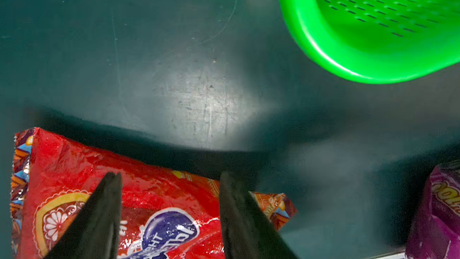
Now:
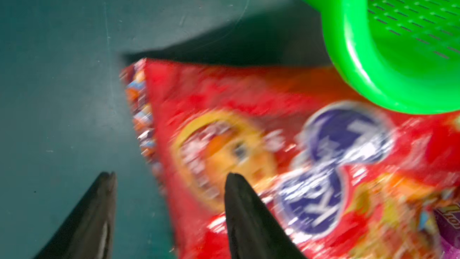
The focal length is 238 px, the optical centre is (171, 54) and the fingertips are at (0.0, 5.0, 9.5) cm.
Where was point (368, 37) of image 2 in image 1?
[318, 17]
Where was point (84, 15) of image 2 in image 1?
[94, 21]
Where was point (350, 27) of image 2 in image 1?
[300, 9]
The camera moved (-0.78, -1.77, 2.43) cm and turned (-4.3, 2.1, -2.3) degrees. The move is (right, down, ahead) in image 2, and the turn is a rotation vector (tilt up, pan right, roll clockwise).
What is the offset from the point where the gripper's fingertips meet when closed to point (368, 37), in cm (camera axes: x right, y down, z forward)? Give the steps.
In image 1: (318, 17)
Lens distortion: small
With the camera's turn undone = (318, 17) rotated by (4.3, -2.1, 2.3) degrees = (310, 5)
Shift in x = 310 - 368 = -58 px
Pixels from centre = 310 - 171 = 139 px
Depth = (focal length × move right - pixels from centre × move ahead) / shift = (238 × (-0.78) - 139 × 2.43) / (-58) = (-185.64 - 337.77) / (-58) = -523.41 / (-58) = 9.0 cm
Right of the camera = (x - centre x) × depth / focal length = (368 - 171) × 9.0 / 238 = 7.4 cm
Down from the camera = (y - centre y) × depth / focal length = (37 - 54) × 9.0 / 238 = -0.6 cm
From the fingertips = (right, down, depth) - fingertips = (7.4, -0.6, 9.0) - (0.0, 5.0, 9.5) = (7.4, -5.6, -0.5) cm
Would the fingertips close on that exact spot? no
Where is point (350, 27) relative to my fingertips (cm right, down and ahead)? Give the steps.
In image 1: (300, 9)
Lens distortion: small
With the camera's turn undone = (300, 9) rotated by (4.3, -2.1, 2.3) degrees = (293, -4)
Shift in x = 293 - 350 = -57 px
Pixels from centre = 293 - 171 = 122 px
Depth = (focal length × move right - pixels from centre × move ahead) / shift = (238 × (-0.78) - 122 × 2.43) / (-57) = (-185.64 - 296.46) / (-57) = -482.1 / (-57) = 8.5 cm
Right of the camera = (x - centre x) × depth / focal length = (350 - 171) × 8.5 / 238 = 6.4 cm
Down from the camera = (y - centre y) × depth / focal length = (27 - 54) × 8.5 / 238 = -1.0 cm
From the fingertips = (right, down, depth) - fingertips = (6.4, -1.0, 8.5) - (0.0, 5.0, 9.5) = (6.4, -6.0, -1.0) cm
Would the fingertips close on that exact spot? no
